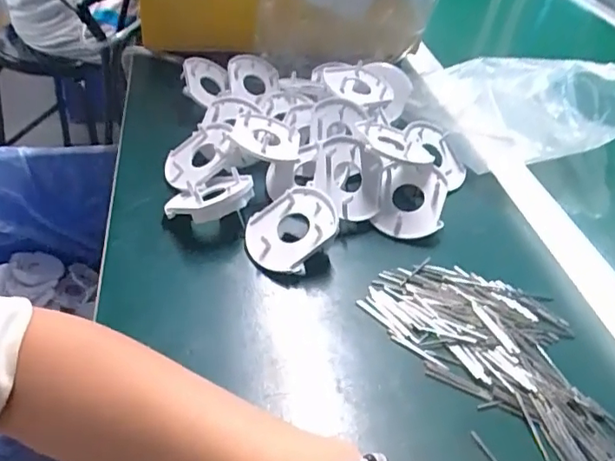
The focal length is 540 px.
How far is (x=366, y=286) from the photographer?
0.388 m

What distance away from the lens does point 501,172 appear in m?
0.524

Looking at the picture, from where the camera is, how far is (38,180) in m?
0.744

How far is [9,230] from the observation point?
29.56 inches

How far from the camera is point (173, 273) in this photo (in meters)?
0.383

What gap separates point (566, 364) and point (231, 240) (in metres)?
0.255

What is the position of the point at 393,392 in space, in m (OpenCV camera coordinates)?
(0.052, 0.098, 0.327)

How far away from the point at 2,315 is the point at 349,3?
1.859 ft

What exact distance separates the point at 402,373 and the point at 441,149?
24.6 centimetres

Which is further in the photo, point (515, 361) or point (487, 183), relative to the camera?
point (487, 183)

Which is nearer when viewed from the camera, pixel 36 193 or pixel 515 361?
pixel 515 361

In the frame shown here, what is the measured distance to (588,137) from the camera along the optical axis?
0.565 metres

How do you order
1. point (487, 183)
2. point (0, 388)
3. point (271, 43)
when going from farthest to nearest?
point (271, 43)
point (487, 183)
point (0, 388)

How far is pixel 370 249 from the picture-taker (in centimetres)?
42.2

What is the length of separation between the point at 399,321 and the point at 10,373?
232 mm

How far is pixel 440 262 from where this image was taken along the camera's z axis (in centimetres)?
41.9

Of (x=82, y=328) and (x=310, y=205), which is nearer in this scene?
(x=82, y=328)

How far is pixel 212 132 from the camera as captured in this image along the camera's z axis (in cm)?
46.1

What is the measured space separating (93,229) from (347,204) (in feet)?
1.679

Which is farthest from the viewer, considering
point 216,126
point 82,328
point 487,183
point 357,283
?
point 487,183

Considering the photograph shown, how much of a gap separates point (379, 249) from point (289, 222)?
0.074 meters

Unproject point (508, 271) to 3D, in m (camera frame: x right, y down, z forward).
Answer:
(0.157, 0.032, 0.427)

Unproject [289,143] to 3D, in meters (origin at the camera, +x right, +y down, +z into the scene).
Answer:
(-0.016, -0.075, 0.462)
